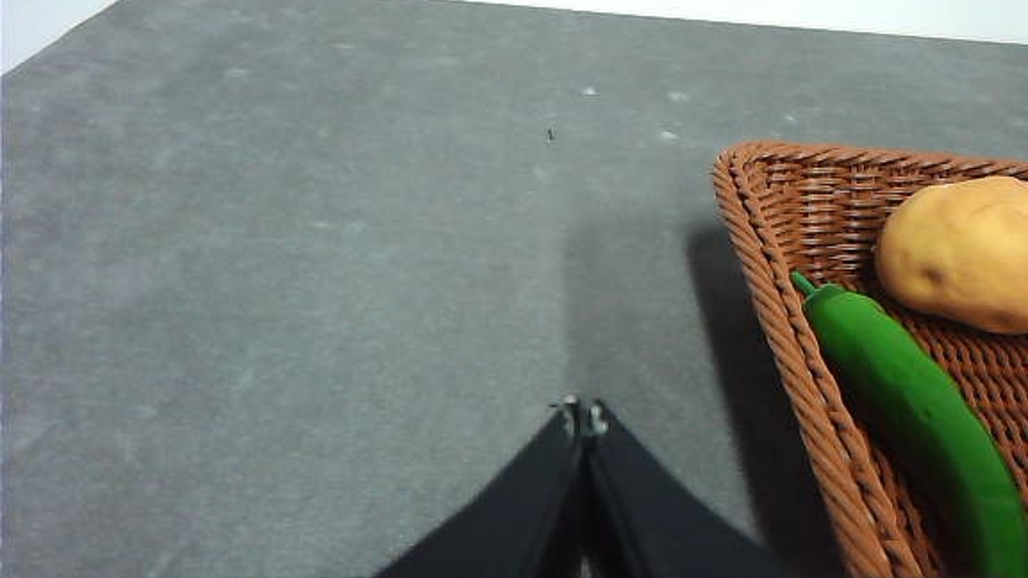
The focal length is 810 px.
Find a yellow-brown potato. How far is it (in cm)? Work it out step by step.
Location: (1002, 254)
Edges: (980, 326), (1022, 182)
Span in the image = sqrt((1022 - 980)**2 + (326 - 182)**2) = 150 px
Actual span ~ 6.1 cm
Distance = focal length * actual span / span in the image = 810 * 6.1 / 150 = 32.9 cm
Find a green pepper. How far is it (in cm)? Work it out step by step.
Location: (918, 412)
Edges: (886, 447), (961, 395)
Span in the image = sqrt((961 - 886)**2 + (447 - 395)**2) = 91 px
Actual span ~ 2.9 cm
Distance = focal length * actual span / span in the image = 810 * 2.9 / 91 = 25.8 cm
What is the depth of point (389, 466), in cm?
26.8
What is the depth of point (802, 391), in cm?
23.0
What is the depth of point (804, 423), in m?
0.221
